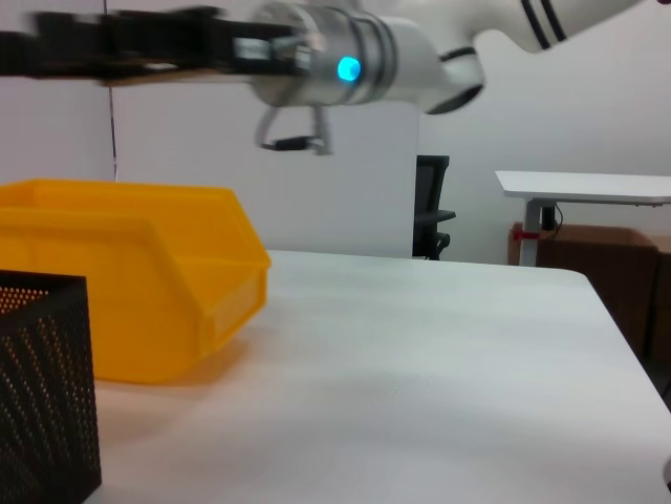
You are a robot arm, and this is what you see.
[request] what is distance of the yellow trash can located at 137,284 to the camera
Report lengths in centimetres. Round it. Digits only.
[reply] 41
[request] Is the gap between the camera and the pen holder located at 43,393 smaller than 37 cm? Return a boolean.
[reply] True
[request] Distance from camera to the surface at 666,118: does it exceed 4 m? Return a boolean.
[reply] False
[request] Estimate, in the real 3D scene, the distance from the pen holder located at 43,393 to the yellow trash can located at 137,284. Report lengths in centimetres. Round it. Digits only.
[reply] 14
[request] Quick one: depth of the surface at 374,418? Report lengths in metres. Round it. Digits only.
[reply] 0.40
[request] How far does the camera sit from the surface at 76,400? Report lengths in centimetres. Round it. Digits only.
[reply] 30
